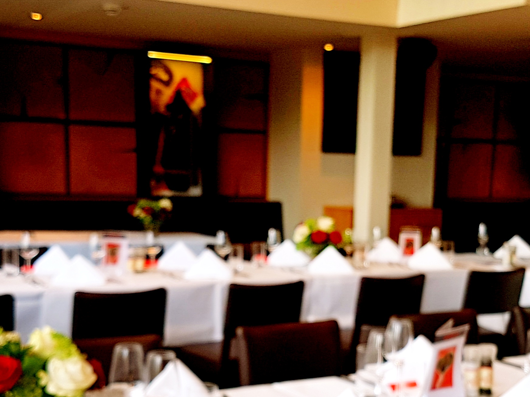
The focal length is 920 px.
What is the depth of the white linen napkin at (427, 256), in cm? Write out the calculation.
Opposite edges: (408, 263), (451, 263)
Actual span ≈ 26.7 cm
Span in the image = 451 − 408 = 43 px
Depth = focal length × actual span ÷ span in the image = 920 × 26.7 ÷ 43 = 571.3 cm
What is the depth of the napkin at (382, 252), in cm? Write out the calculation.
Opposite edges: (365, 256), (403, 256)
Actual span ≈ 24.7 cm
Span in the image = 403 − 365 = 38 px
Depth = focal length × actual span ÷ span in the image = 920 × 24.7 ÷ 38 = 598.0 cm
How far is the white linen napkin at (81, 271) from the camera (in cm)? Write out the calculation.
Opposite edges: (50, 282), (105, 277)
Actual span ≈ 28.1 cm
Span in the image = √((105 − 50)² + (282 − 277)²) = 55 px
Depth = focal length × actual span ÷ span in the image = 920 × 28.1 ÷ 55 = 470.0 cm
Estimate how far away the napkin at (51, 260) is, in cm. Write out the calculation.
Opposite edges: (35, 276), (62, 249)
Actual span ≈ 21.0 cm
Span in the image = √((62 − 35)² + (276 − 249)²) = 38 px
Depth = focal length × actual span ÷ span in the image = 920 × 21.0 ÷ 38 = 508.4 cm
